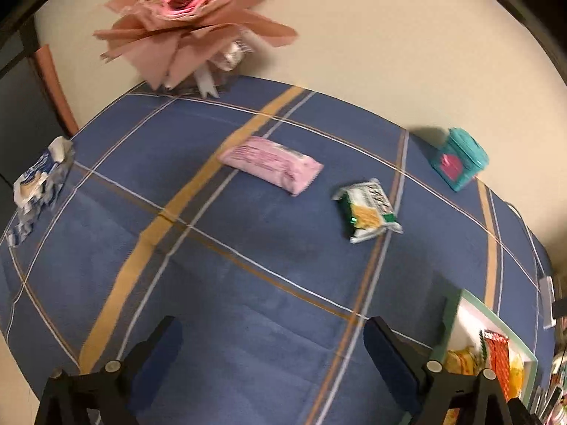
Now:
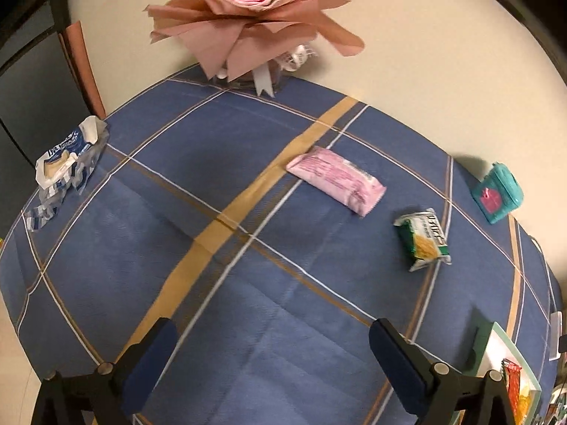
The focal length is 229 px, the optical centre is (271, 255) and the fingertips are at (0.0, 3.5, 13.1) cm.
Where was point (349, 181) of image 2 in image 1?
[277, 162]
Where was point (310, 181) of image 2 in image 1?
[244, 169]
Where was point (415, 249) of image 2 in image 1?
[355, 219]
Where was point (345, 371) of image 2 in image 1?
[285, 349]
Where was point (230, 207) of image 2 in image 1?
[171, 202]
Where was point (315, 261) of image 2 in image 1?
[248, 242]
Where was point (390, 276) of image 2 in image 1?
[330, 250]
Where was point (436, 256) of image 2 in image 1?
[379, 224]
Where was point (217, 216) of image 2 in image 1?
[160, 212]
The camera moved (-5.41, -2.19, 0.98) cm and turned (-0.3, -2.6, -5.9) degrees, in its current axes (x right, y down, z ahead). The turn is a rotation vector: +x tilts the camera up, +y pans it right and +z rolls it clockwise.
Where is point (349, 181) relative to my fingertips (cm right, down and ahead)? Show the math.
In image 1: (277, 162)
Lens distortion: too large to triangulate
Depth ≈ 22.2 cm
Right of the camera ≈ 8.2 cm
Down from the camera ≈ -7.8 cm
Offset = (right, down, depth) - fingertips = (8.2, -7.8, 22.2) - (0.0, 3.5, 13.1) = (8.2, -11.3, 9.1) cm
Would closing now pinch that exact spot? no
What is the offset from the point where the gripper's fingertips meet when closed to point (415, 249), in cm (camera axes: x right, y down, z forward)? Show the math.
In image 1: (355, 219)
Lens distortion: too large to triangulate
Depth ≈ 20.9 cm
Right of the camera ≈ 15.5 cm
Down from the camera ≈ -0.6 cm
Offset = (right, down, depth) - fingertips = (15.5, -0.6, 20.9) - (0.0, 3.5, 13.1) = (15.5, -4.1, 7.8) cm
Would closing now pinch that exact spot? no
